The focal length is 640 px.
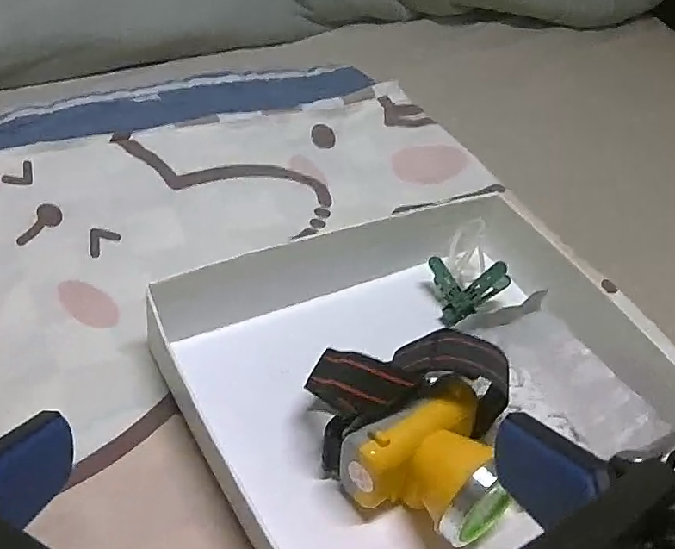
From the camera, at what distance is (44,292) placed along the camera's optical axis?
37.7 cm

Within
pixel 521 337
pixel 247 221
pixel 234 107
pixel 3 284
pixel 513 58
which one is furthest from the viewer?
pixel 513 58

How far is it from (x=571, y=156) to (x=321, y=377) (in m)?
0.464

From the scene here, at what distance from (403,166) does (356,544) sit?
33.9 cm

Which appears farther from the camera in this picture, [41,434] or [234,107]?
[234,107]

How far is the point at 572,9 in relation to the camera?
0.939m

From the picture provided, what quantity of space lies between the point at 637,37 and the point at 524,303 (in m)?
0.875

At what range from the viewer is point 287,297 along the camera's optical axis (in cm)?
40.6

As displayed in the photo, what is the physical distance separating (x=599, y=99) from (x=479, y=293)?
20.38 inches

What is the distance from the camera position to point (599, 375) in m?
0.388

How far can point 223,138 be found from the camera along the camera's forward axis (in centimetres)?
51.0

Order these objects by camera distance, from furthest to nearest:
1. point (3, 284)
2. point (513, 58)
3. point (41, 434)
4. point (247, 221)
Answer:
point (513, 58) → point (247, 221) → point (3, 284) → point (41, 434)

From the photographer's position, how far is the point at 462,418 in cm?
31.7

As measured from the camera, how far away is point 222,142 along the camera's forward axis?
19.88 inches

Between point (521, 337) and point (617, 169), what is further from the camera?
point (617, 169)

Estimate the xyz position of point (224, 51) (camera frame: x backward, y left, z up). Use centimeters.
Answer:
(-67.7, 12.3, 24.8)

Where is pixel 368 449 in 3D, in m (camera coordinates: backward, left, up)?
(-0.288, -0.015, -0.080)

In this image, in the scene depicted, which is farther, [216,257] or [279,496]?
[216,257]

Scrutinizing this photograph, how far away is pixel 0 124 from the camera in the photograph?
18.71 inches

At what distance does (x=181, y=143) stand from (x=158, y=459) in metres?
0.265

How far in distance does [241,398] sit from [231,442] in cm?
3.0

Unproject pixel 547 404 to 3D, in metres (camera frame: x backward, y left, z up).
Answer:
(-0.368, -0.127, -0.078)

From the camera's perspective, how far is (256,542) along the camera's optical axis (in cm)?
27.4
